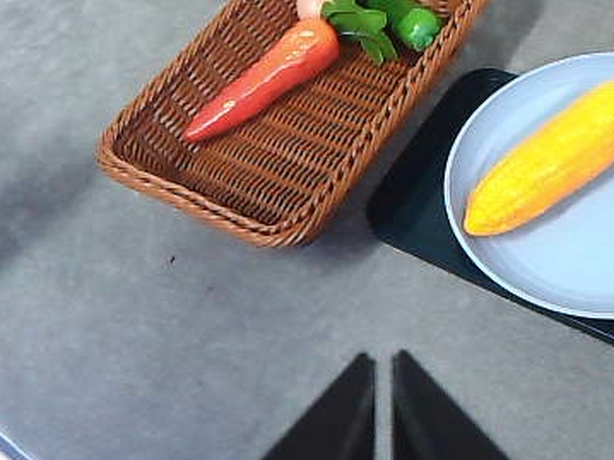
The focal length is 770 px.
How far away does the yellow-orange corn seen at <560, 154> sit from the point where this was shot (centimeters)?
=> Around 44.7 cm.
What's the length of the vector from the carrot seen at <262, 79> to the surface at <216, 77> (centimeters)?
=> ~4.5 cm
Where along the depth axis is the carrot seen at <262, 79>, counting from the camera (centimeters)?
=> 57.1 cm, roughly.
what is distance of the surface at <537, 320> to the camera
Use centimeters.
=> Looks like 44.5 cm.
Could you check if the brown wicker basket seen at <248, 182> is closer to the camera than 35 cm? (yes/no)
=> no
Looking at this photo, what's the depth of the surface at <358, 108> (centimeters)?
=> Approximately 56.6 cm.
